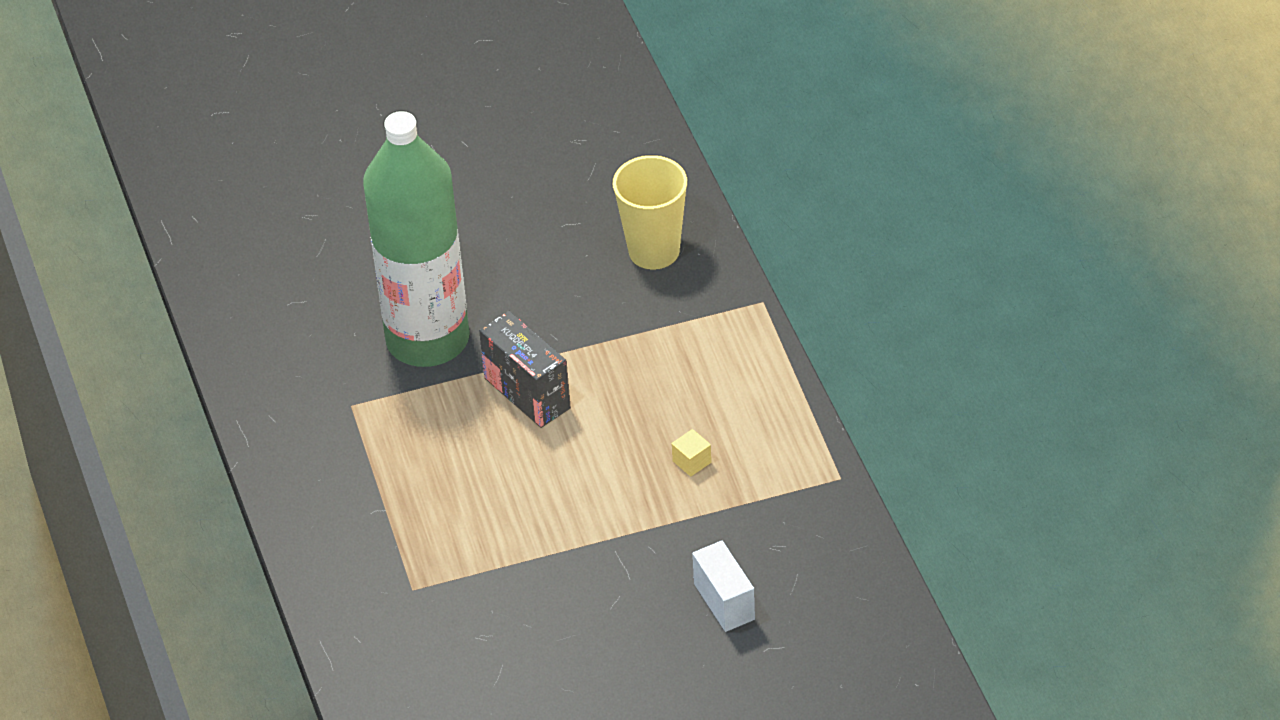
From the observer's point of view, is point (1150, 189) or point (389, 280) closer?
point (389, 280)

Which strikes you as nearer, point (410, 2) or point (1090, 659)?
point (410, 2)

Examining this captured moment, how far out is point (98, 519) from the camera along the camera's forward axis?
3588 mm

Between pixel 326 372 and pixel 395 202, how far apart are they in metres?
0.257

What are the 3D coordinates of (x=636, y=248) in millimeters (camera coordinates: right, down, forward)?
(-4, -117, 4052)

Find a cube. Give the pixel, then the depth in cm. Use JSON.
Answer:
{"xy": [691, 453], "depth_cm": 386.5}

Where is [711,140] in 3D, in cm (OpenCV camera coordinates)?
(9.9, -30.3, 534.1)

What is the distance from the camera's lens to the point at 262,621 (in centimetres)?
481.4

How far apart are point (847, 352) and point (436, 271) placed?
1268 millimetres

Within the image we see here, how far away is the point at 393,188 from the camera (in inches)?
150.25

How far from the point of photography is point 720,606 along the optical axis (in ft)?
12.237

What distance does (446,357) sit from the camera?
3994mm

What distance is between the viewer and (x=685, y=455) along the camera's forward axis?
3.864m

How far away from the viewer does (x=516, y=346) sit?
3.906 meters

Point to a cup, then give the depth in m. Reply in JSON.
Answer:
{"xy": [651, 209], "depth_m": 3.989}

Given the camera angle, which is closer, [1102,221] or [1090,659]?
[1090,659]

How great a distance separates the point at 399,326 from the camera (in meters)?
3.959

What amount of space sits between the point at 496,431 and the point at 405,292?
0.169 m

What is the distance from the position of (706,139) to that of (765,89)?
126 millimetres
